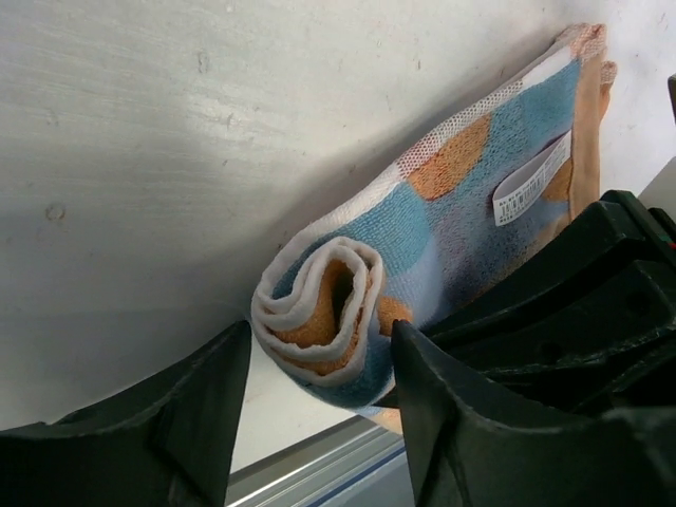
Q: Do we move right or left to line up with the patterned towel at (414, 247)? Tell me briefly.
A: My answer: right.
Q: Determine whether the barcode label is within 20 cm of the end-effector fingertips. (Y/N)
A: Y
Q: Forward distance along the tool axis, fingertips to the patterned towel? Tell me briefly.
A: 2.2 cm more.
